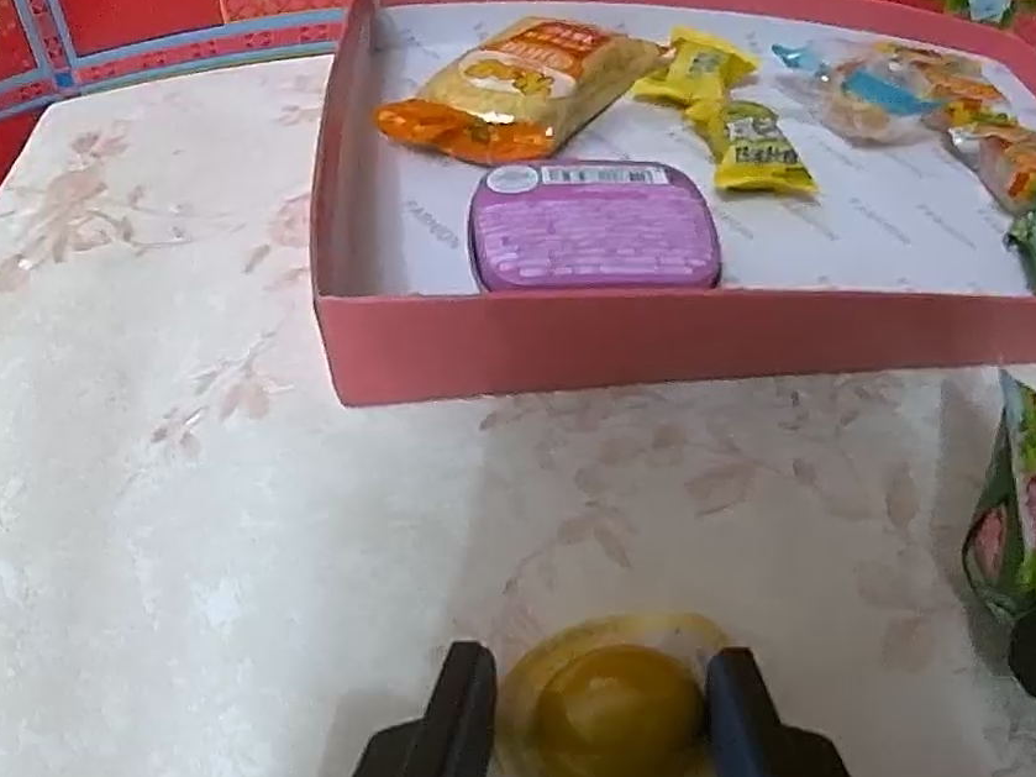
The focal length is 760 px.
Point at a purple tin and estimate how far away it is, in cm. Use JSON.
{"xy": [595, 225], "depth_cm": 16.9}
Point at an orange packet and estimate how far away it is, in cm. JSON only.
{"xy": [515, 87], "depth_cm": 19.0}
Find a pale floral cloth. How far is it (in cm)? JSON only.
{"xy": [194, 494], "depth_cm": 14.2}
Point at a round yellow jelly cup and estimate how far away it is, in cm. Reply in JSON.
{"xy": [614, 723], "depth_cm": 11.1}
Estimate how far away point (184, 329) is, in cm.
16.4
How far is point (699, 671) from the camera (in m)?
0.124
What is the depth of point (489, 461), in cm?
15.5
